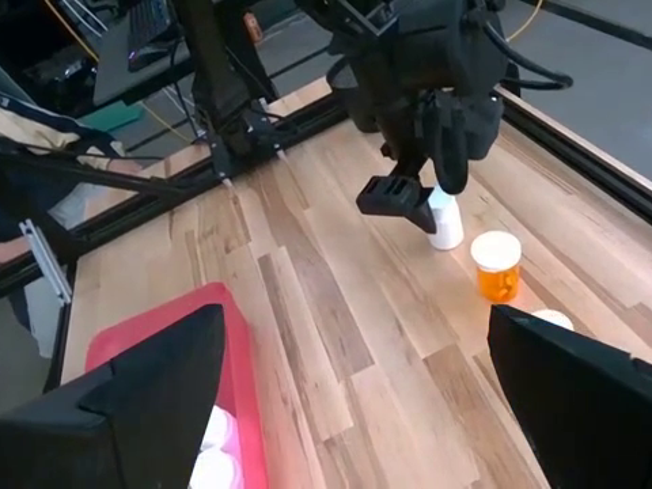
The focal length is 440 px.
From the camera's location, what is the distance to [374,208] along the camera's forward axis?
1.331ft

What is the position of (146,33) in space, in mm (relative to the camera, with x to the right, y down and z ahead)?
(-507, -594, 1226)

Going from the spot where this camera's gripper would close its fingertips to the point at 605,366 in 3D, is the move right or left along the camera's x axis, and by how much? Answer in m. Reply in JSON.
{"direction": "right", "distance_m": 0.037}

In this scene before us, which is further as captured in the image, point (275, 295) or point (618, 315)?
point (275, 295)

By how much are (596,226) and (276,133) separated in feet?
1.70

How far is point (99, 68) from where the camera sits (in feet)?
4.26

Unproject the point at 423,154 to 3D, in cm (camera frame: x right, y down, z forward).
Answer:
(9.2, -8.6, 42.1)

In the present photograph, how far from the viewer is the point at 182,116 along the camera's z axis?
3023mm

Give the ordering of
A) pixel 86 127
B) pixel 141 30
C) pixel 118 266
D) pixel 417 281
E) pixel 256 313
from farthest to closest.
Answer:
1. pixel 86 127
2. pixel 141 30
3. pixel 118 266
4. pixel 256 313
5. pixel 417 281

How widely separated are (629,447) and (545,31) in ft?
8.88

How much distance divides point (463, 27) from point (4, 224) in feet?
5.18

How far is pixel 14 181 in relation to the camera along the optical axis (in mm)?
683

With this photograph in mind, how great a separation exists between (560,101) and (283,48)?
196.7 centimetres

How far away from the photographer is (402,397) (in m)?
0.43

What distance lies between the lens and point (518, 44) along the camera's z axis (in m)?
2.28

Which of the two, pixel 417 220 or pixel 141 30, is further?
pixel 141 30

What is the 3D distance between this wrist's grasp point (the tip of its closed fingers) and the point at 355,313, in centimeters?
40.6

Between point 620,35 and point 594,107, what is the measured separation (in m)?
0.54

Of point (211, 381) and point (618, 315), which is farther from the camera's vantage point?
point (618, 315)

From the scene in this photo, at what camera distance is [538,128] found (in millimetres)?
584

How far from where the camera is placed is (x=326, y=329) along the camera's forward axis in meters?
0.51

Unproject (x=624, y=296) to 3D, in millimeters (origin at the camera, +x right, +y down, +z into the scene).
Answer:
(281, 50, 416)

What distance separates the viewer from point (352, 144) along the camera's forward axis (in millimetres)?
727

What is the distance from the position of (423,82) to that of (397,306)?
0.25m

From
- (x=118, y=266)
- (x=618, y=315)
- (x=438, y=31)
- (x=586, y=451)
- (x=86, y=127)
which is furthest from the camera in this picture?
(x=86, y=127)

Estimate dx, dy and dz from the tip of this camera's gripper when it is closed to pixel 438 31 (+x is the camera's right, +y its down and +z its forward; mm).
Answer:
(71, -171, 205)

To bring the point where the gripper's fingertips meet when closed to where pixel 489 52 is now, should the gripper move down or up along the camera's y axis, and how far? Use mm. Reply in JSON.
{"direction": "up", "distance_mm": 166}
